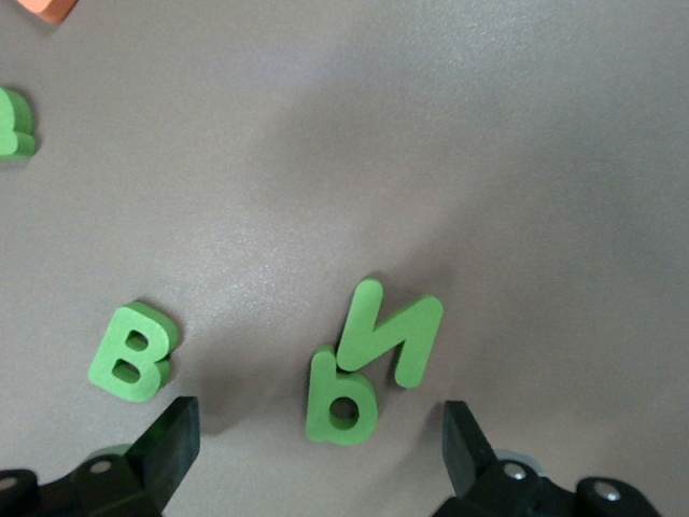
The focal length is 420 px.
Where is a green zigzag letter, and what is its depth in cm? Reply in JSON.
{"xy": [412, 327], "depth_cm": 13.9}
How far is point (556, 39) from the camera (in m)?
0.134
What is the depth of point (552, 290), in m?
0.143
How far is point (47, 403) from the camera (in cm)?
15.4
